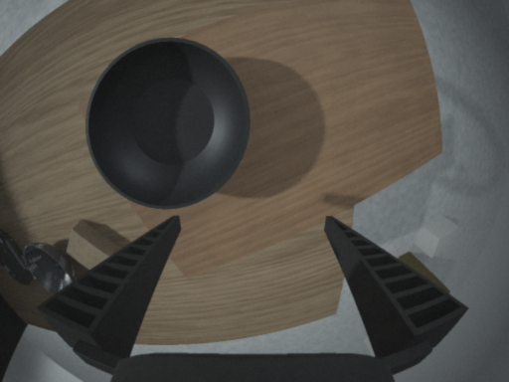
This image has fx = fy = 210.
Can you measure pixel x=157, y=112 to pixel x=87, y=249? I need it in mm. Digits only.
188
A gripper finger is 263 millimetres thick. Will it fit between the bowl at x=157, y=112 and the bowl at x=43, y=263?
No
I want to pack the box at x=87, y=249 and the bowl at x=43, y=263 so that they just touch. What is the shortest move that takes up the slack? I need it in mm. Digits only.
14
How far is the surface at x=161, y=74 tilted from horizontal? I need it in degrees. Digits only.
37
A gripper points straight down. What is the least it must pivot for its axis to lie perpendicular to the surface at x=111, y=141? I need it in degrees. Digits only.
54
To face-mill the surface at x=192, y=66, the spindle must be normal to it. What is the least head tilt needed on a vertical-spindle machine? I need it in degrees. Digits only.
47
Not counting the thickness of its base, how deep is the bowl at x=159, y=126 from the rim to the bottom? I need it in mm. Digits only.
42
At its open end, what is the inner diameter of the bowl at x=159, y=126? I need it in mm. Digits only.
136
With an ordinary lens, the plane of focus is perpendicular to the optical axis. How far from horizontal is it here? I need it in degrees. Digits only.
24
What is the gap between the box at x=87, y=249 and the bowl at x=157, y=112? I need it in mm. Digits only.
106
